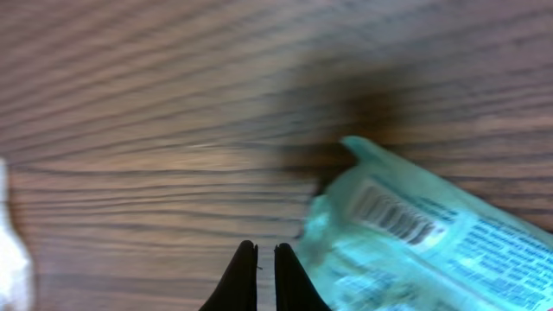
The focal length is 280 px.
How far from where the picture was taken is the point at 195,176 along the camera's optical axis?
0.14 m

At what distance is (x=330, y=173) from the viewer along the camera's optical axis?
12.0 centimetres

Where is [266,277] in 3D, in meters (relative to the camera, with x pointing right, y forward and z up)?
(-0.004, 0.141, -0.062)

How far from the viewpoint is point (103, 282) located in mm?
170

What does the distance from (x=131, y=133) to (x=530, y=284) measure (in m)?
0.17

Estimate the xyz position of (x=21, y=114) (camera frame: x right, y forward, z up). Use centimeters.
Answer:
(-14.0, 15.3, 2.2)

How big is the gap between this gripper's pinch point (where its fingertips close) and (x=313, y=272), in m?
0.03

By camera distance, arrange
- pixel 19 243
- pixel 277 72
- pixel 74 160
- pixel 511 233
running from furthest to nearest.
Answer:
pixel 19 243
pixel 74 160
pixel 277 72
pixel 511 233

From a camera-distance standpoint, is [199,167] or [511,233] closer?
[511,233]

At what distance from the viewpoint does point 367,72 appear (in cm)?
10.7

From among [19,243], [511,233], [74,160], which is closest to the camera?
[511,233]

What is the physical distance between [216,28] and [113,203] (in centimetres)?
10.8

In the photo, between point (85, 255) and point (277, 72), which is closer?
point (277, 72)

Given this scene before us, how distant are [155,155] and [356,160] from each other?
0.10m

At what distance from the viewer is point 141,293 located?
0.540 ft

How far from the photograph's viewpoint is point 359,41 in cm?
10.5

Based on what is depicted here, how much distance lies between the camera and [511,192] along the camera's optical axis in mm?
105

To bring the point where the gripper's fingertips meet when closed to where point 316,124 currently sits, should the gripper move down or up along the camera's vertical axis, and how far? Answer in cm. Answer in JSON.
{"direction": "up", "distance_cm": 4.7}

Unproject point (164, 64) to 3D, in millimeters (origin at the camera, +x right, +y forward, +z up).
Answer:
(-49, 126, 41)

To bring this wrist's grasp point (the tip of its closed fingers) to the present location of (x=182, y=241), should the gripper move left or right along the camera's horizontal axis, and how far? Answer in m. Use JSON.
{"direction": "left", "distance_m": 0.048}

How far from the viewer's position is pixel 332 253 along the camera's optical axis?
10.5cm

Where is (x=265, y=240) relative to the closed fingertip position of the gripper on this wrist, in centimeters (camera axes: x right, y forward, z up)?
(-0.4, 4.1, -0.7)

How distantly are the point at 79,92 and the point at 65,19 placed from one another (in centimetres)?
3.4

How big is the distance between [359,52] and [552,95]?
66 millimetres

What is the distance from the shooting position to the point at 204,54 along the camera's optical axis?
4.75 inches

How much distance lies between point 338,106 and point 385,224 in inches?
1.89

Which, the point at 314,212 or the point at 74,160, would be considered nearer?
the point at 314,212
